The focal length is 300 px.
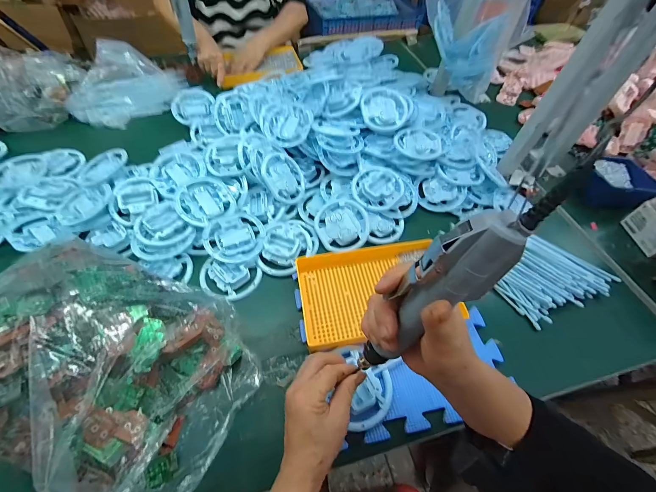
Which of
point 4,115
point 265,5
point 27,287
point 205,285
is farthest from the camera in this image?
point 265,5

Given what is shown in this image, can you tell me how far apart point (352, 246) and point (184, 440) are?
0.385 m

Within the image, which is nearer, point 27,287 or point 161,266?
point 27,287

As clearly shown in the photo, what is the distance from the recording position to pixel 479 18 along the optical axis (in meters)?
0.687

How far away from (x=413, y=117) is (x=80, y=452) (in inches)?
31.09

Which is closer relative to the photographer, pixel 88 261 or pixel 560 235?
pixel 88 261

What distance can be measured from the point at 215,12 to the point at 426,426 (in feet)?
4.403

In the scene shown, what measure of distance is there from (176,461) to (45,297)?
0.256 metres

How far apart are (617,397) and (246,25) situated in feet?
6.217

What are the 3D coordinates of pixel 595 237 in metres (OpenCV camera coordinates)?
(0.568, -0.018, 0.635)

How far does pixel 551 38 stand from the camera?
1225mm

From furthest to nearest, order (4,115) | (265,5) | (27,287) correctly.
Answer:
(265,5), (4,115), (27,287)

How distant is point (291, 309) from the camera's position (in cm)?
49.6

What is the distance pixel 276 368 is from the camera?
0.438m

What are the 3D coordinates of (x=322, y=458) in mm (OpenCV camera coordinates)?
(-5, 205, 288)

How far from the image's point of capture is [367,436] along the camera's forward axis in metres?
0.387

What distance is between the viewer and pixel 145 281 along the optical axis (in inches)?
16.41

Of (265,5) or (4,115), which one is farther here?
(265,5)

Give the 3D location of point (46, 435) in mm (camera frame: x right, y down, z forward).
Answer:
(-280, 189, 297)

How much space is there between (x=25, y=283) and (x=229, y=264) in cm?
25.9

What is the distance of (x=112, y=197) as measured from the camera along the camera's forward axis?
0.568 m

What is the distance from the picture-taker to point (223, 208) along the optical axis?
0.580 meters

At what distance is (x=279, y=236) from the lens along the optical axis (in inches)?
21.23
